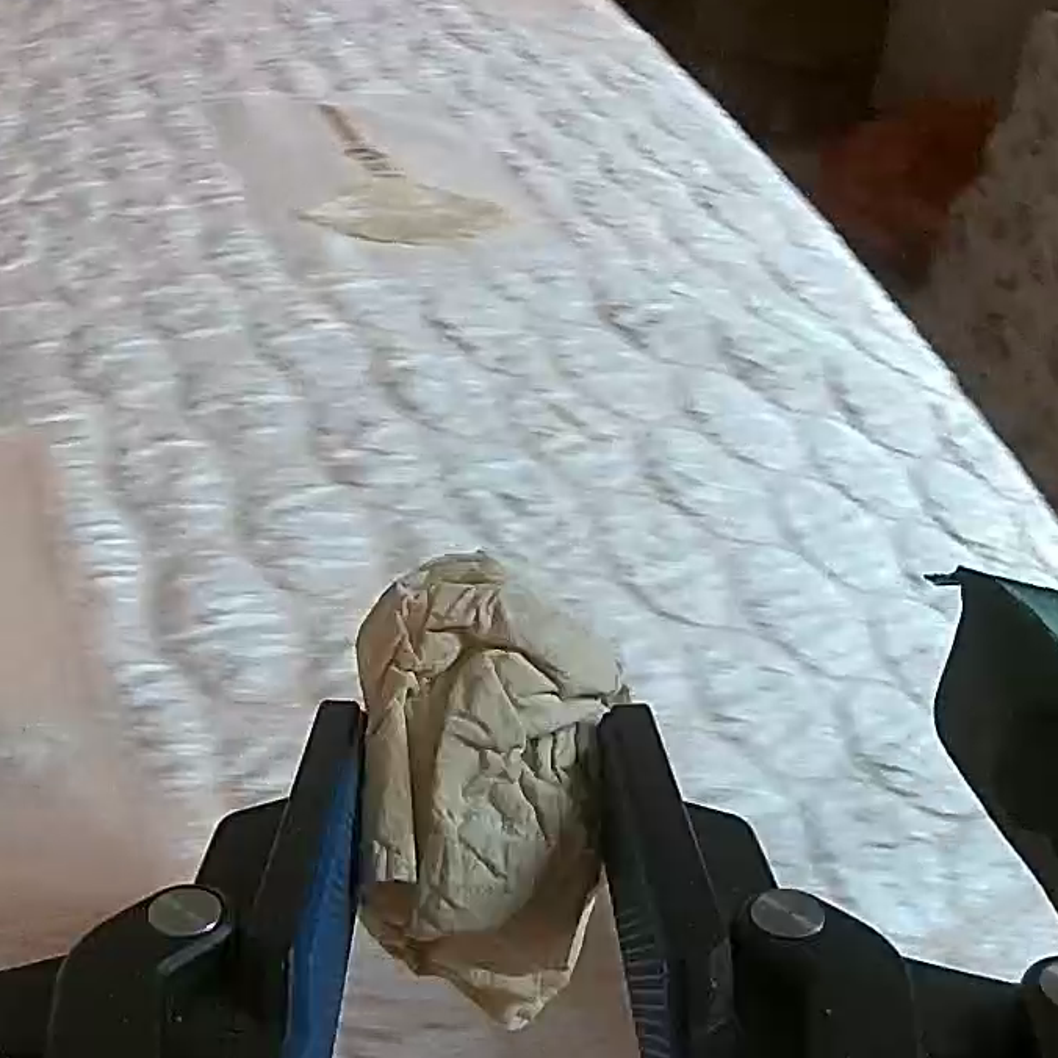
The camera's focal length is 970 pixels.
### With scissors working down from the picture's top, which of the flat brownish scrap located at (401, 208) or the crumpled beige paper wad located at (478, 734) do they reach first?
the flat brownish scrap

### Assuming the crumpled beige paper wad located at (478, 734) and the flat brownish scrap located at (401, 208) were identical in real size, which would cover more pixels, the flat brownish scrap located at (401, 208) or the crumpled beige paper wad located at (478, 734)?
the crumpled beige paper wad

